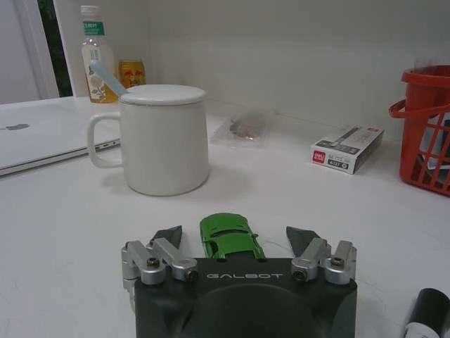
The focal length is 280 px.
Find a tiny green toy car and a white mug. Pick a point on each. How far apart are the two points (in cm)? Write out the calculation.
Tiny green toy car: pixel (228, 236), depth ≈ 19.6 cm
White mug: pixel (162, 139), depth ≈ 25.2 cm
Offset across the image ≈ 9.6 cm
Depth offset = 25.2 - 19.6 = 5.6 cm
Total distance = sqrt(offset across the image^2 + depth offset^2) = sqrt(9.6^2 + 5.6^2) = 11.1 cm
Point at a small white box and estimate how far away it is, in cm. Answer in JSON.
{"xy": [347, 147], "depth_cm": 34.7}
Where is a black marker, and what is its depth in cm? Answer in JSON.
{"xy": [426, 314], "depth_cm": 14.4}
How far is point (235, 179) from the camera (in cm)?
31.4
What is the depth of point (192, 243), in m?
0.216
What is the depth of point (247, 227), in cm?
20.9
